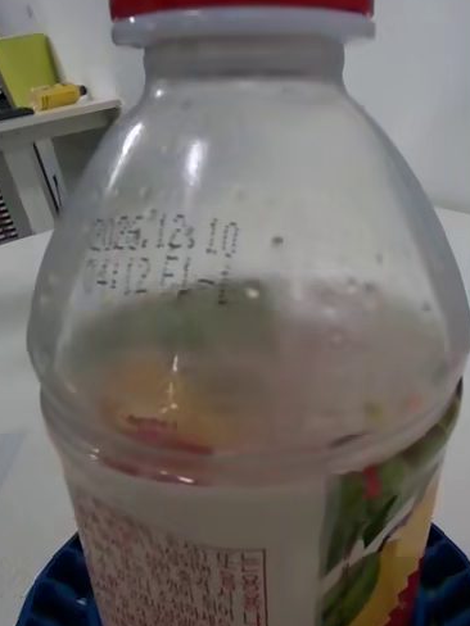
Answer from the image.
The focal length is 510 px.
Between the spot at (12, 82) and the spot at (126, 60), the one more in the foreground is the spot at (126, 60).
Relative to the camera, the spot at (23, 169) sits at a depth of 1.43 meters.
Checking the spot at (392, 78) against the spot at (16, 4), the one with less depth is the spot at (392, 78).
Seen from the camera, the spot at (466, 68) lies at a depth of 0.49 meters.
